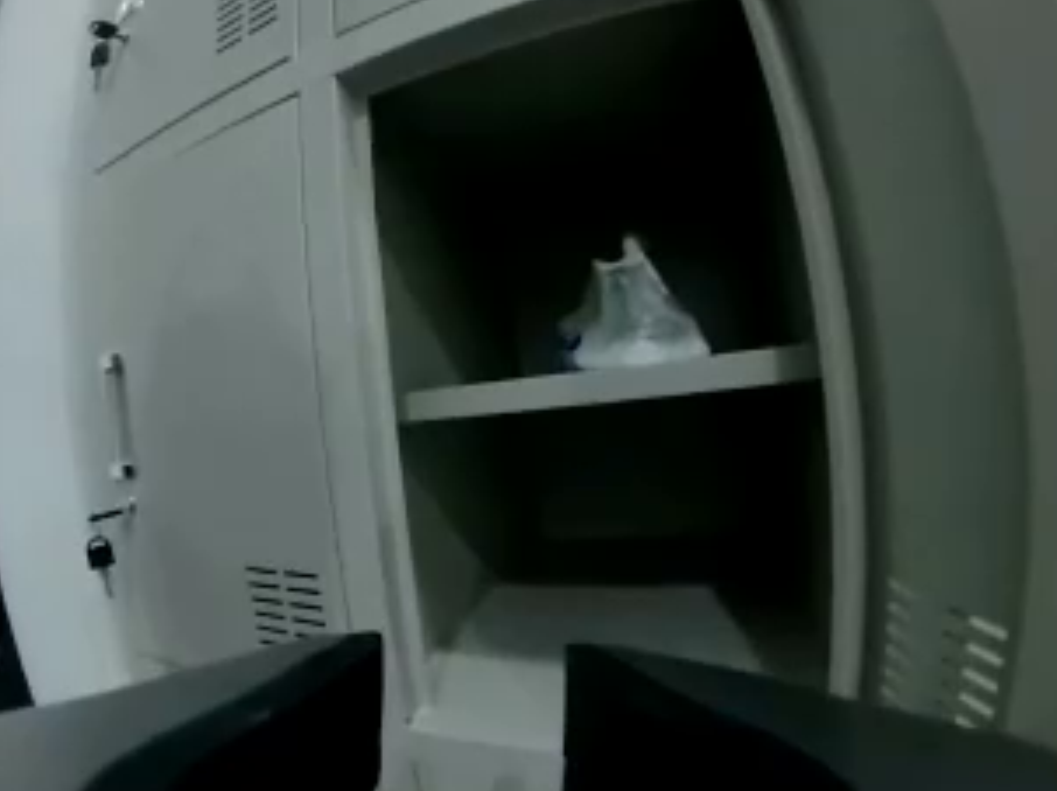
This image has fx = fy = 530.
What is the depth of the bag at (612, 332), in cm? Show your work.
Physical size ≈ 7.9 cm
Endpoints: (573, 360), (670, 292)
Apparent size = √((670 - 573)² + (360 - 292)²) = 118 px
Depth = focal length · physical size / apparent size = 530 · 7.9 / 118 = 35.5 cm
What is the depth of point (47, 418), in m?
0.413
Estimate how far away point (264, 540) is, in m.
0.338
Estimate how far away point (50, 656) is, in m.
0.370
